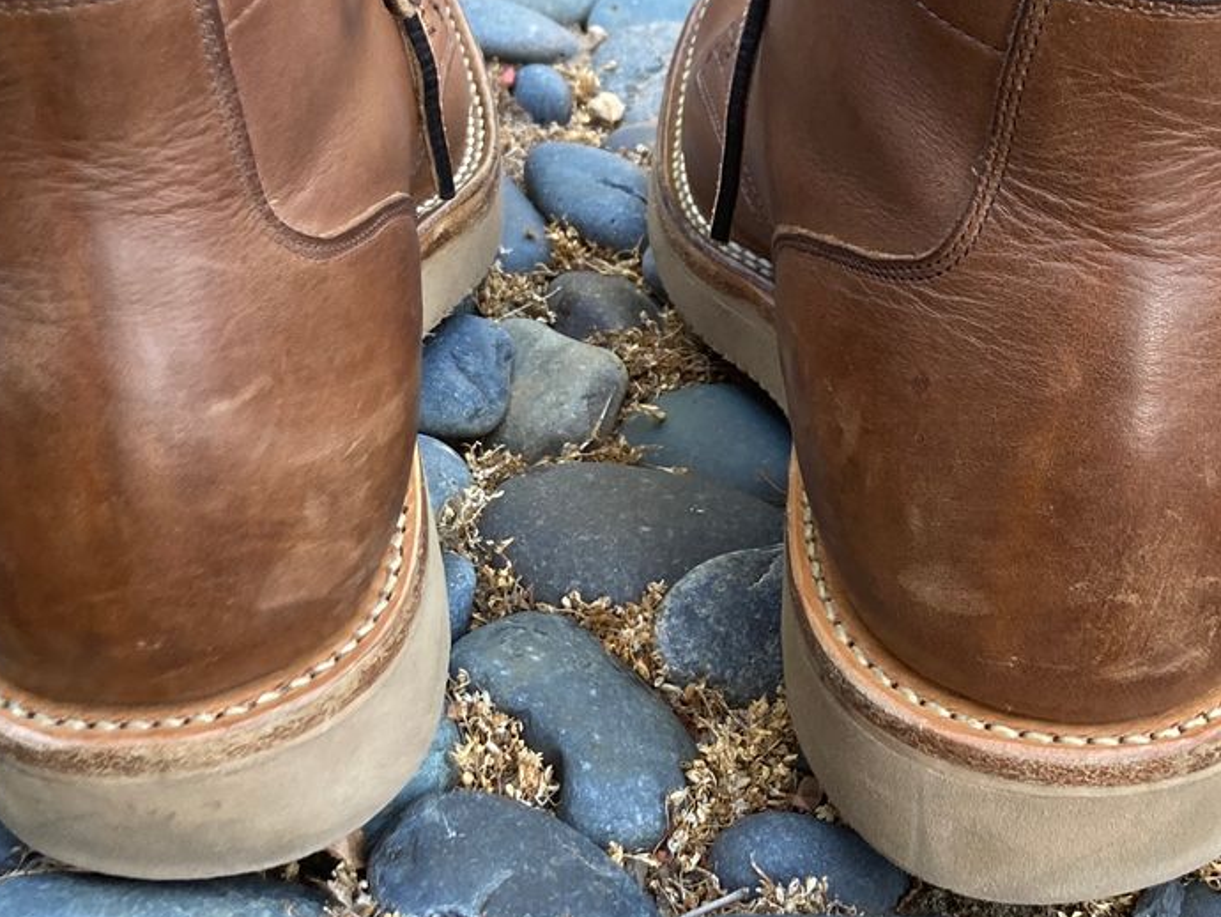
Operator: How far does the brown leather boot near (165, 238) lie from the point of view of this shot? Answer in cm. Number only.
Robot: 51.0
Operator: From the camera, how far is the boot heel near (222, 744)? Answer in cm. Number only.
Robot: 52.0
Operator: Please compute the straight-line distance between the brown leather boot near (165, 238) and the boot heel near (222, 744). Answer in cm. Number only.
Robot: 8.8
